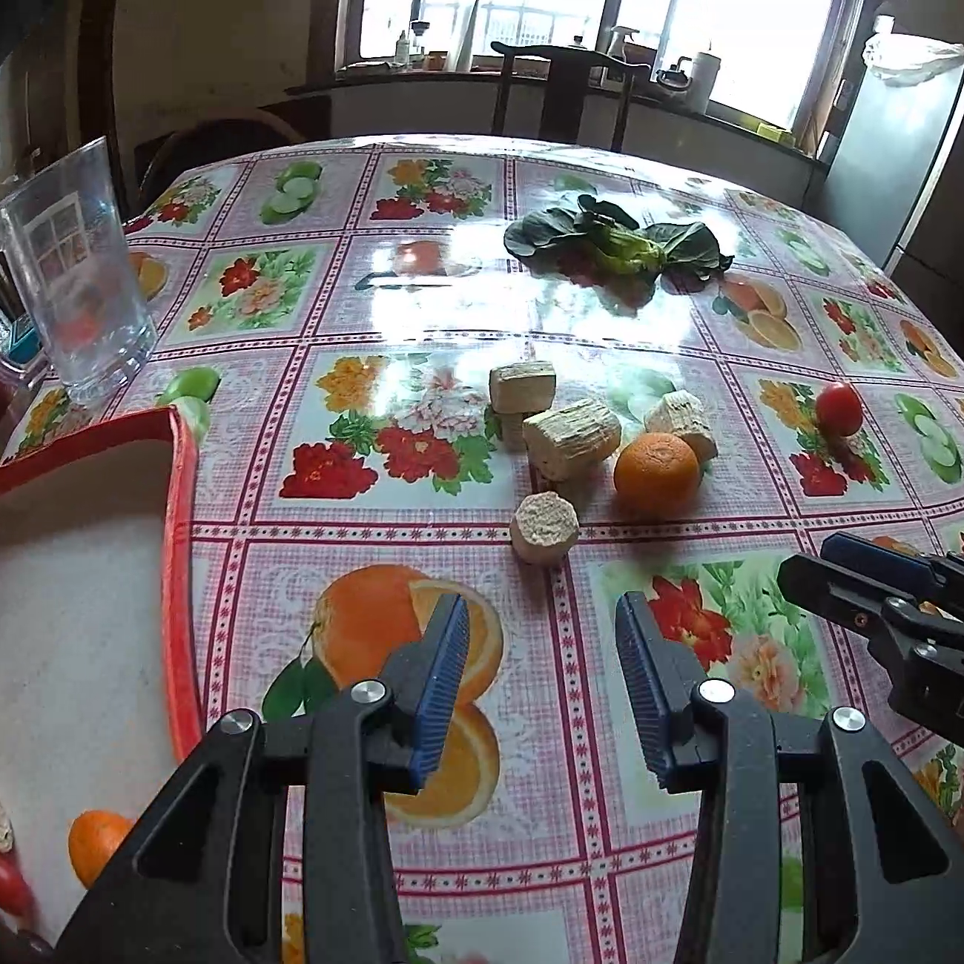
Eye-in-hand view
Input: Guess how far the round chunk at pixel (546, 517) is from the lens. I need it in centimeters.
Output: 15.8
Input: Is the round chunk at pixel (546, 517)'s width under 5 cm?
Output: Yes.
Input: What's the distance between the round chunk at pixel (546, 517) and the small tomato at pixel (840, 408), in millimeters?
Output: 202
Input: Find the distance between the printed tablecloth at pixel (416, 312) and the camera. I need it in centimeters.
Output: 24.5
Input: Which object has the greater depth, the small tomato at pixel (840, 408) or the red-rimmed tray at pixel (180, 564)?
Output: small tomato
